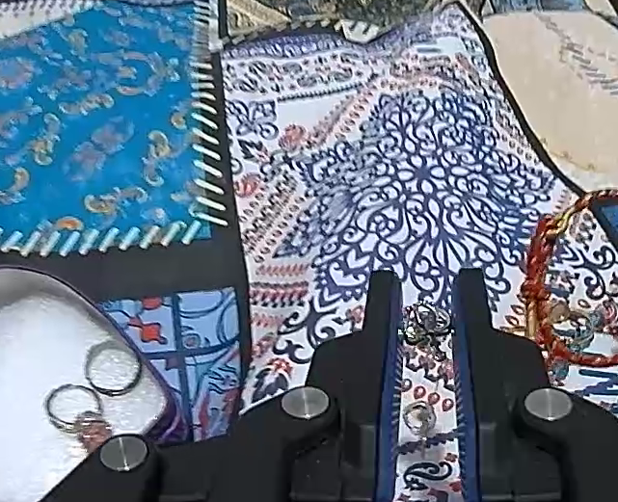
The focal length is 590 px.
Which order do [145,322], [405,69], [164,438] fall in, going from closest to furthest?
[164,438] → [145,322] → [405,69]

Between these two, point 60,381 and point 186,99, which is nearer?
point 60,381

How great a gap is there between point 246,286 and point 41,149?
0.14 meters

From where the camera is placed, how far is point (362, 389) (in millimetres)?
89

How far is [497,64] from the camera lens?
1.069 ft

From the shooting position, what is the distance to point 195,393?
0.745ft

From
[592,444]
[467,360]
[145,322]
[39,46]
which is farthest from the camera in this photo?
[39,46]

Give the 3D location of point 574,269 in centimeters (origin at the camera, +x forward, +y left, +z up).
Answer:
(22.7, -10.8, -1.0)

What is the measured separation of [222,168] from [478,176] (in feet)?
0.43

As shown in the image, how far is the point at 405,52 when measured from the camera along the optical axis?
1.046 ft

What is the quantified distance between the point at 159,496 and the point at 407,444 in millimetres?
120

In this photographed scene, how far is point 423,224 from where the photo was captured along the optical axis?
233 millimetres

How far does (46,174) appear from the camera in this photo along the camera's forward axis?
288 mm

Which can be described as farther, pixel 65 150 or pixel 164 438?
pixel 65 150

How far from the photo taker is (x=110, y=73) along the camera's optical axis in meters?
0.34

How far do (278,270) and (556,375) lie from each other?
119 millimetres

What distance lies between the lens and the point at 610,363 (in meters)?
0.20

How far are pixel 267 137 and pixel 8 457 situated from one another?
0.21m

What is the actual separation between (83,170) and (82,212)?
0.03m

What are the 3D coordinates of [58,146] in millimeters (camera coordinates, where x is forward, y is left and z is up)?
(297, 137, 49)

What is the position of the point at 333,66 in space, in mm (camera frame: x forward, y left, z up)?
(343, -13, 109)

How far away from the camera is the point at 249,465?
0.243 feet

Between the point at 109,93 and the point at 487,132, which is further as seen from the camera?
the point at 109,93
